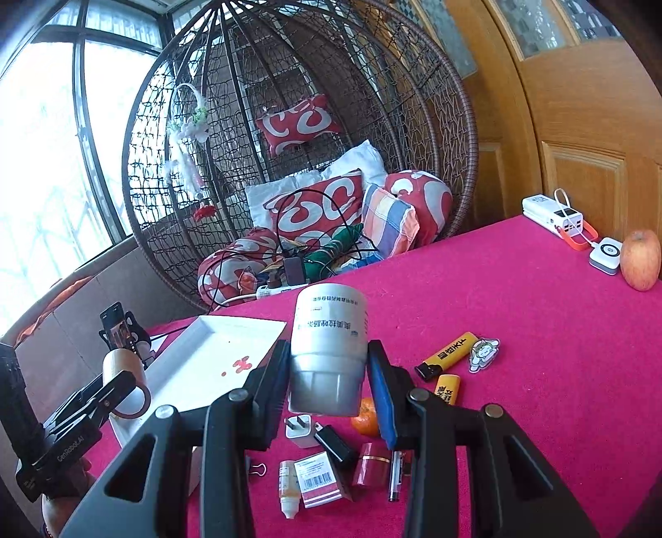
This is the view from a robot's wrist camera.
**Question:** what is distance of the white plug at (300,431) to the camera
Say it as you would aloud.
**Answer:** Twenty-two centimetres.

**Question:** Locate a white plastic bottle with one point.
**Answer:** (329,352)

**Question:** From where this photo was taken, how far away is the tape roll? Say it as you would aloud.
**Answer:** Seventeen centimetres.

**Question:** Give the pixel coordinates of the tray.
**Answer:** (207,356)

